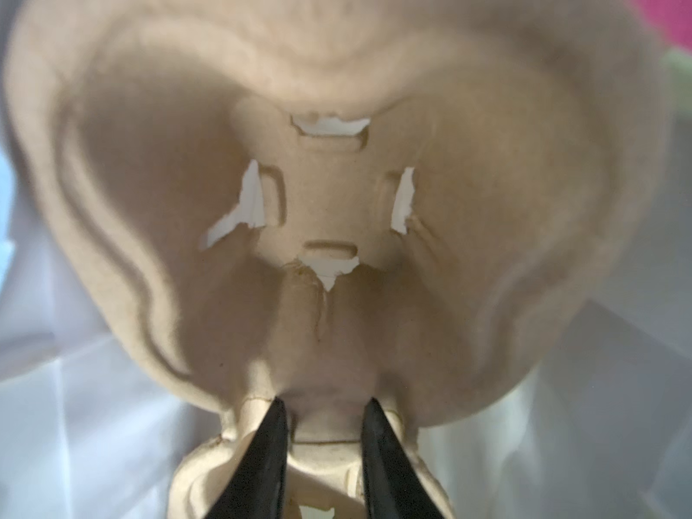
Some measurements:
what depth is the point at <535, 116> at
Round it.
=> 6 centimeters
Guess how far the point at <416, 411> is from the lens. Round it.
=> 9 centimeters
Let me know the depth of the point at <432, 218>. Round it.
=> 9 centimeters
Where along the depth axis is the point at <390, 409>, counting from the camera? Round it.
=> 9 centimeters
